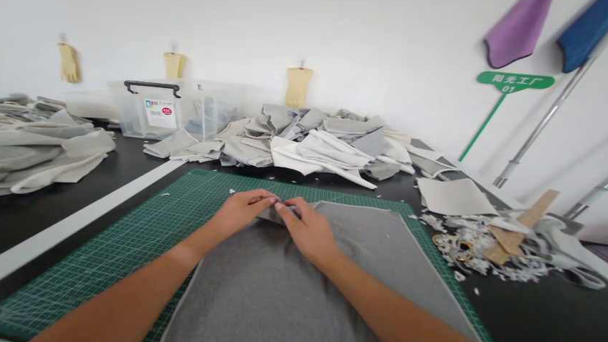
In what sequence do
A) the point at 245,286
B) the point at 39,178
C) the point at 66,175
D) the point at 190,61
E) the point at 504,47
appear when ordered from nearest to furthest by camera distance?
the point at 245,286, the point at 39,178, the point at 66,175, the point at 504,47, the point at 190,61

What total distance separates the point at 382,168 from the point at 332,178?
0.167 m

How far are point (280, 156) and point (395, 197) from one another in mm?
361

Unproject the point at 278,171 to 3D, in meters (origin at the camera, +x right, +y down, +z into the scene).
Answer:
(-0.088, -0.002, 0.745)

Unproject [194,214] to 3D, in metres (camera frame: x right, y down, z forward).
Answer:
(-0.235, 0.120, 0.479)

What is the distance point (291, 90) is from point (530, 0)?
1058 mm

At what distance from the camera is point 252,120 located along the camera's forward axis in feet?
2.999

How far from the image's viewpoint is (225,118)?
3.303 feet

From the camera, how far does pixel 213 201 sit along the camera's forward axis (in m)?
0.526

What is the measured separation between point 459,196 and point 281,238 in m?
0.533

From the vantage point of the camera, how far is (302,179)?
0.723m

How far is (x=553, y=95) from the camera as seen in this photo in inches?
45.33

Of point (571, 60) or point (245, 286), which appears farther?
point (571, 60)

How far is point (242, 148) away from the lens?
694mm

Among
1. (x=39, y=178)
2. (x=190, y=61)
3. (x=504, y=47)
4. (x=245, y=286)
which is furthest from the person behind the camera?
(x=190, y=61)

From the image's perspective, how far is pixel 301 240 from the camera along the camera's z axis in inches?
15.35

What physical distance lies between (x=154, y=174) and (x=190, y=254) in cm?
39.9

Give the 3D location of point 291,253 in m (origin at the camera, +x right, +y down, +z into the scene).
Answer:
(-0.024, 0.186, 0.422)

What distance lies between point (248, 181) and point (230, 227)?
0.277m

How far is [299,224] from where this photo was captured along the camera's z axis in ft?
1.309

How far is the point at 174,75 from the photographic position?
1180 millimetres

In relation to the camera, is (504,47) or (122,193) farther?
(504,47)

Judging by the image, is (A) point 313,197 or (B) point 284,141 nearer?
(A) point 313,197
